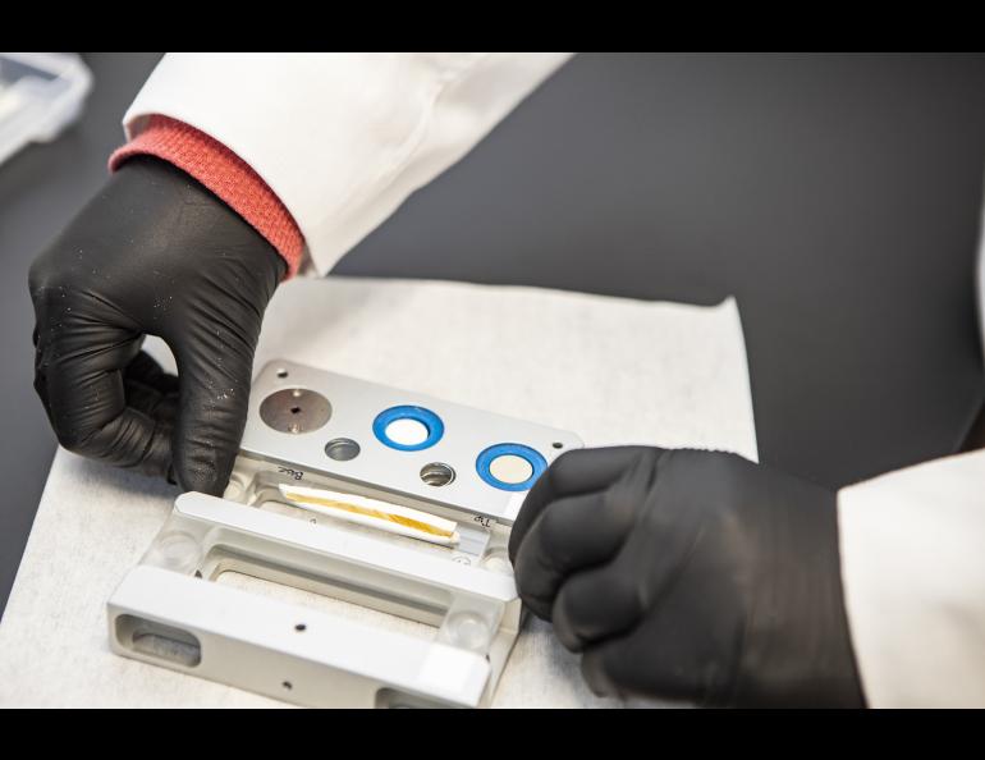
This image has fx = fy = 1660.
the black nitrile glove at (688, 578) - width - 109 mm
real length of the tusk sample strip at (374, 514) - 65 mm
depth of the black nitrile glove at (688, 578) - 510 mm
camera-to-tusk sample strip at (374, 514) distance - 578 mm
the blue ring port at (513, 452) size along longest axis - 25 mm
the blue ring port at (513, 452) depth estimate - 599 mm
